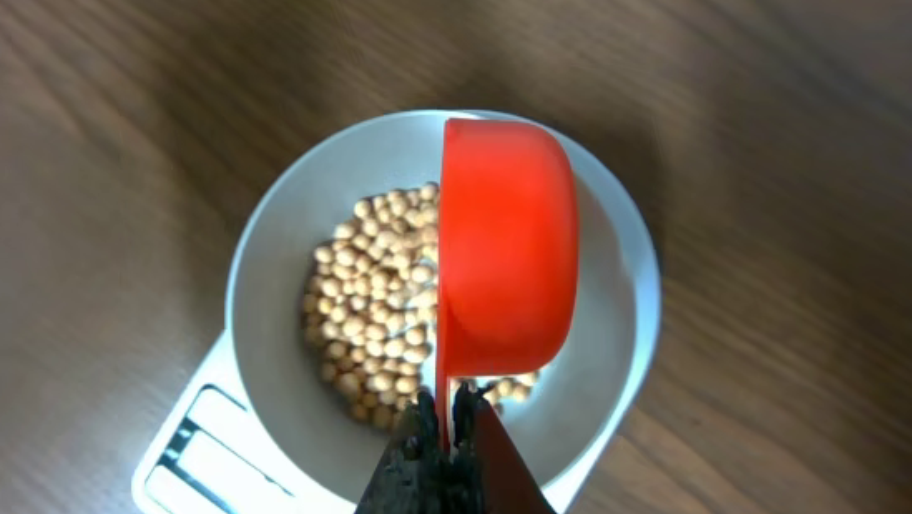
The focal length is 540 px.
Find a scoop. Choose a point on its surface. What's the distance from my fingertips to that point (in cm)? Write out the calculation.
Where the fingertips would meet: pixel (430, 451), depth ≈ 9.5 cm
Scoop: pixel (509, 203), depth ≈ 9.9 cm
Forward = object depth - fingertip depth = 9.9 - 9.5 = 0.4 cm
Right of the fingertips ≈ 1.4 cm
Down from the fingertips ≈ -4.4 cm
Distance = √(forward² + right² + down²) = √(0.4² + 1.4² + (-4.4)²) = 4.6 cm
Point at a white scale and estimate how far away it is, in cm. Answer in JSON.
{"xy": [210, 491], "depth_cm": 22.0}
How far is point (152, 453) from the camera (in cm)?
22.4
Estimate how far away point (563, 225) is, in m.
0.101
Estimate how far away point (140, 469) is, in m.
0.224
